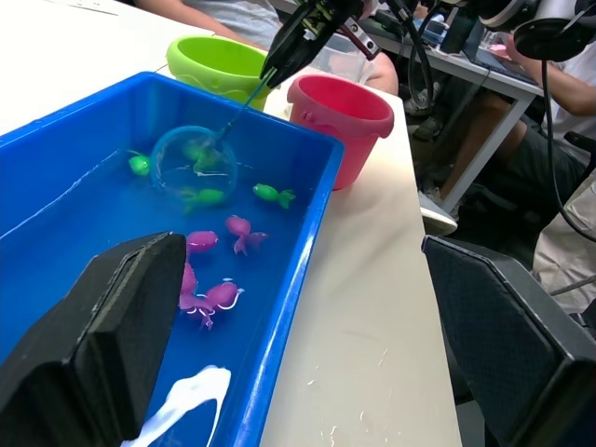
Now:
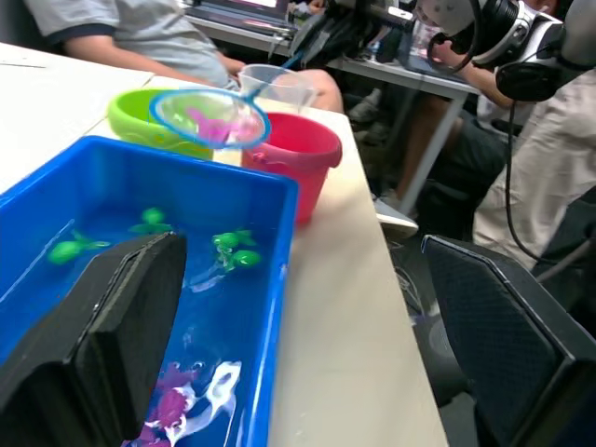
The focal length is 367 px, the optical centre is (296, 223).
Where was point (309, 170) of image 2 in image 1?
[357, 137]
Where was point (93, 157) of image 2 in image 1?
[149, 92]
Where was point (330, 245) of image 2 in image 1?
[367, 218]
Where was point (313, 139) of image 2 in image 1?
[366, 109]
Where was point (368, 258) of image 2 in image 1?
[404, 238]
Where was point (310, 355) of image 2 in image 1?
[332, 317]
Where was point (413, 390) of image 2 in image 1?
[433, 371]
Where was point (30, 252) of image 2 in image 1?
[79, 170]
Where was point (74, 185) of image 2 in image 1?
[127, 115]
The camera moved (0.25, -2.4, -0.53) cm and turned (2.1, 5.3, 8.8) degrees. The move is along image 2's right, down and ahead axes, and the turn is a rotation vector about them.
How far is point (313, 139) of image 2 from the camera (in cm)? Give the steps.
In image 1: (366, 109)
Lens distortion: small
With the camera's turn undone = (366, 109) rotated by (-2.1, -5.3, -8.8) degrees = (314, 118)
Parallax in y = 118 - 139 = -21 px
Pixels from centre = 118 - 223 = -105 px
Depth = (focal length · move down - pixels from centre · move ahead) / parallax = (367 · (-2.4) - (-105) · (-0.53)) / (-21) = (-880.8 - 55.65) / (-21) = -936.45 / (-21) = 44.6 cm
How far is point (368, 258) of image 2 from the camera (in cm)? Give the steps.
In image 1: (404, 238)
Lens distortion: small
With the camera's turn undone = (404, 238) rotated by (-2.1, -5.3, -8.8) degrees = (370, 237)
Parallax in y = 237 - 258 = -21 px
Pixels from centre = 237 - 223 = 14 px
Depth = (focal length · move down - pixels from centre · move ahead) / parallax = (367 · (-2.4) - 14 · (-0.53)) / (-21) = (-880.8 - (-7.42)) / (-21) = -873.38 / (-21) = 41.6 cm
